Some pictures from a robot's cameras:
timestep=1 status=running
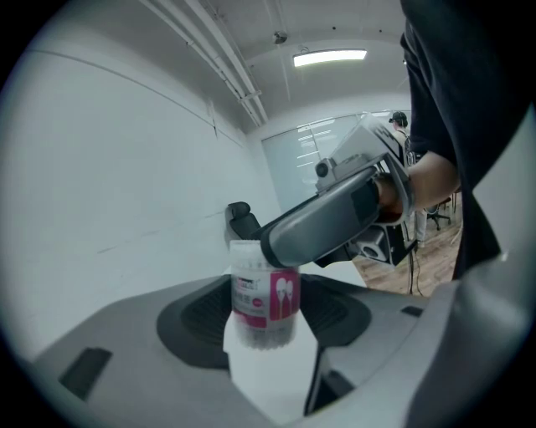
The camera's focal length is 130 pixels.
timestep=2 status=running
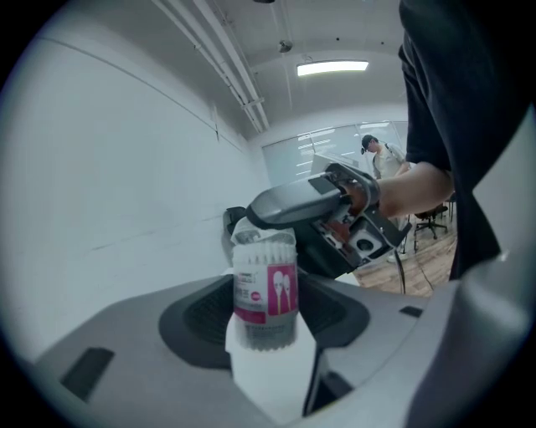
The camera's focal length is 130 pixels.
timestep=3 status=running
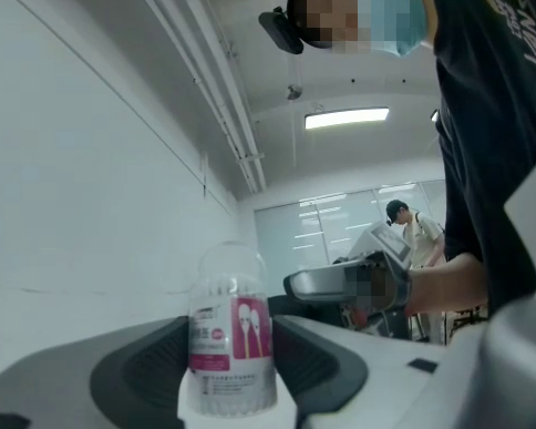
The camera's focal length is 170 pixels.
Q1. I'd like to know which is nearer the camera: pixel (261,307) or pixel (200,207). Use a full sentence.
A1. Measured from the camera, the closer of pixel (261,307) and pixel (200,207) is pixel (261,307).

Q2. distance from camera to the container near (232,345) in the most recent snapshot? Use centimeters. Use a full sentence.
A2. In camera coordinates, the container near (232,345) in the most recent snapshot has a depth of 7.1 centimetres.

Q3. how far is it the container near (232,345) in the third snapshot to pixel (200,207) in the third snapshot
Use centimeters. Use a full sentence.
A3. In the real scene, the container near (232,345) in the third snapshot and pixel (200,207) in the third snapshot are separated by 160.0 centimetres, point to point.

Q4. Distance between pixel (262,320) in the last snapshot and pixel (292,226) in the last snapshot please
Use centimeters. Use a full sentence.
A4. The actual distance between pixel (262,320) in the last snapshot and pixel (292,226) in the last snapshot is close to 277.9 centimetres.

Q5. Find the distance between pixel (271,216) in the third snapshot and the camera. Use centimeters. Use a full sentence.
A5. Looking through the camera, pixel (271,216) in the third snapshot is about 292.9 centimetres away.

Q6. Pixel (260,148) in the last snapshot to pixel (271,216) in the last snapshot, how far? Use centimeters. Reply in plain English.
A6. Straight-line distance, pixel (260,148) in the last snapshot to pixel (271,216) in the last snapshot: 114.9 centimetres.

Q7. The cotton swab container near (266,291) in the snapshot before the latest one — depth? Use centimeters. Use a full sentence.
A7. The picture puts the cotton swab container near (266,291) in the snapshot before the latest one at a depth of 7.8 centimetres.

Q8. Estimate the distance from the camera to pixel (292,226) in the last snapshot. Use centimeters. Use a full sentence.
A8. Seen from the camera, pixel (292,226) in the last snapshot lies at a depth of 283.0 centimetres.

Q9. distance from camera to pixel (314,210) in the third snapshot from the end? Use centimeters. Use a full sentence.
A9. Measured from the camera, pixel (314,210) in the third snapshot from the end is 8.0 centimetres away.

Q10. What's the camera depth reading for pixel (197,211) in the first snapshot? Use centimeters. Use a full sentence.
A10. The picture puts pixel (197,211) in the first snapshot at a depth of 89.0 centimetres.

